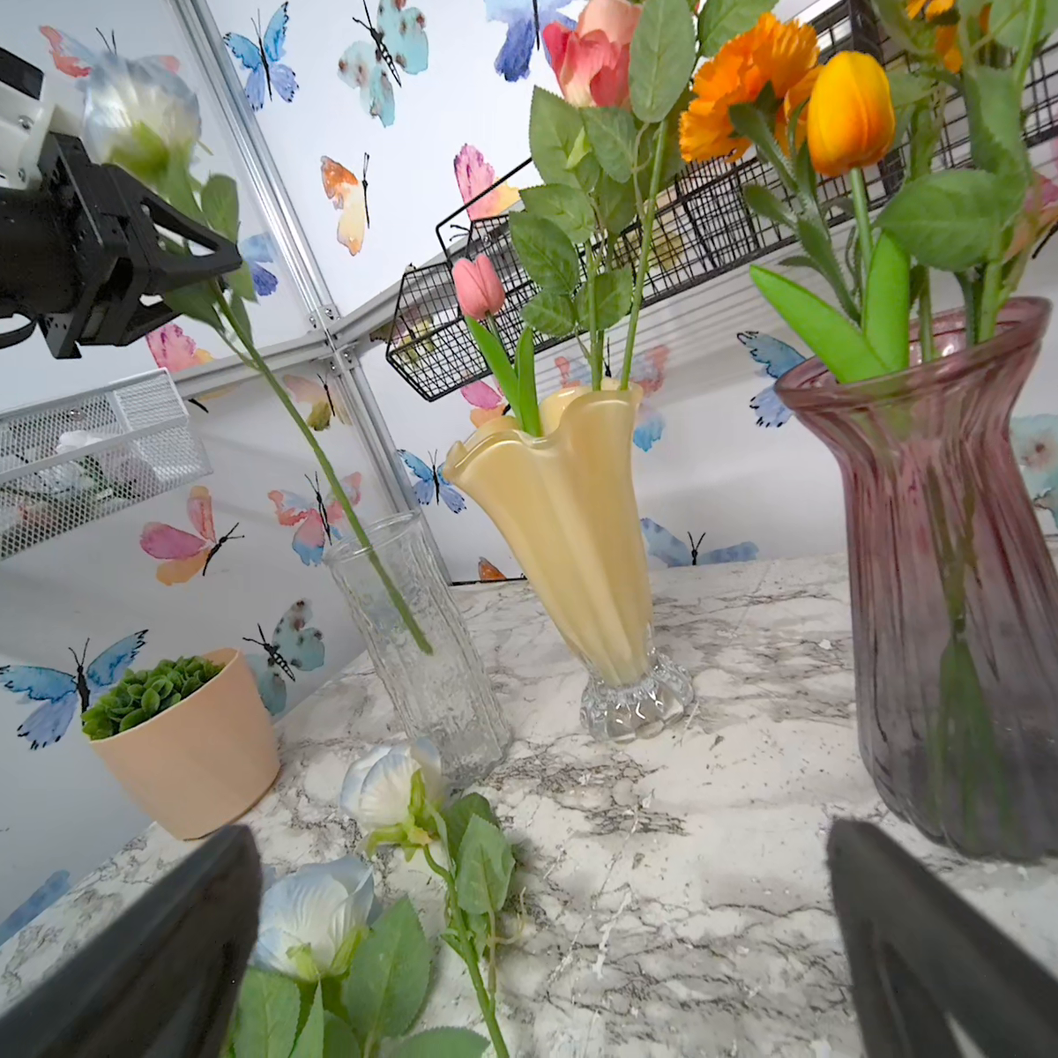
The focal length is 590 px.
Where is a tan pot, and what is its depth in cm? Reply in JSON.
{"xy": [193, 765], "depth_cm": 50.9}
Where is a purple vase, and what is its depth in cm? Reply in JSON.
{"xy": [993, 758], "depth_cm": 24.9}
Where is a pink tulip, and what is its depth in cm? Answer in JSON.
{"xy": [592, 49], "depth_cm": 33.7}
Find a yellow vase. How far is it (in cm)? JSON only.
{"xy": [552, 487], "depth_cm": 36.5}
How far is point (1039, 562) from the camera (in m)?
0.24
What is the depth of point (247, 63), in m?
0.77
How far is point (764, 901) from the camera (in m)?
0.29
